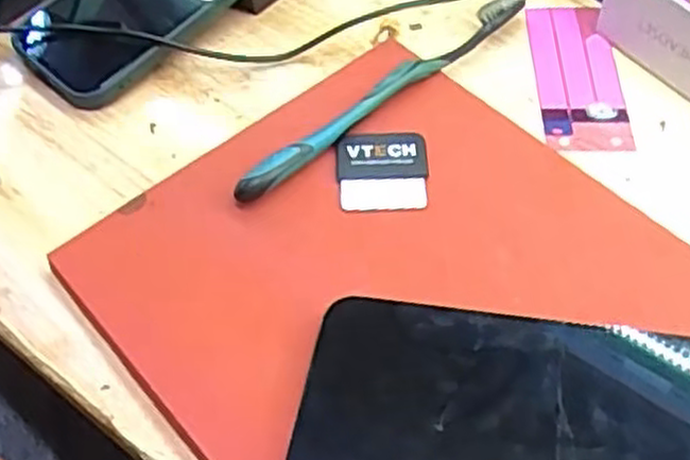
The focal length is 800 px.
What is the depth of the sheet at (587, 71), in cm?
40.7
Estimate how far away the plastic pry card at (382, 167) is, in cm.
35.0
